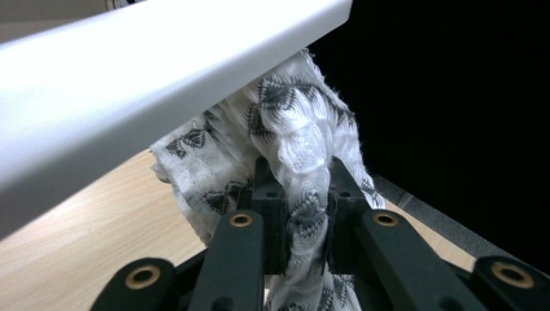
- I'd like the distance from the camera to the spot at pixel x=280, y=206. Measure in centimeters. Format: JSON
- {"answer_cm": 8}
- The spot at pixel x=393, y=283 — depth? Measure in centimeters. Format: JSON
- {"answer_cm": 5}
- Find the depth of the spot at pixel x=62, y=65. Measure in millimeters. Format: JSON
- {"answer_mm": 61}
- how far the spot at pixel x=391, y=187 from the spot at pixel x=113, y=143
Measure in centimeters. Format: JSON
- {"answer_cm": 141}
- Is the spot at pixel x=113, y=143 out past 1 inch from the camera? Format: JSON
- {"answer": true}
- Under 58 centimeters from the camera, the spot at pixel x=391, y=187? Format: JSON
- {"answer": false}
